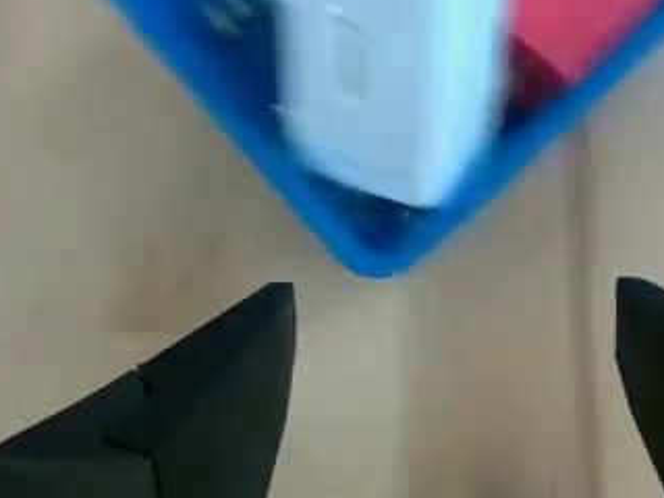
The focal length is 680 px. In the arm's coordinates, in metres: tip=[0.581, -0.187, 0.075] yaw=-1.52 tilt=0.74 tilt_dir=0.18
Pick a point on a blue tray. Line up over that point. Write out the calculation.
Blue tray: at (366, 239)
Going straight down, the gripper lands at: (479, 373)
Offset right in the image ≈ -0.020 m
Offset up in the image ≈ 0.020 m
Image right, in the arm's axes = (cos(yaw), sin(yaw)) = (cos(-1.52), sin(-1.52)) = (0.051, -0.999)
Image up, in the arm's axes = (-sin(yaw), cos(yaw)) = (0.999, 0.051)
Move = offset right × image right + offset up × image up = -0.020 × (0.051, -0.999) + 0.020 × (0.999, 0.051) = (0.019, 0.021) m
Goal = tip + move = (0.581, -0.187) + (0.019, 0.021) = (0.600, -0.166) m
Length of the move = √(0.019² + 0.021²) = 0.028 m
Already lined up (within 0.02 m)? 0.028 ≥ 0.02, so no
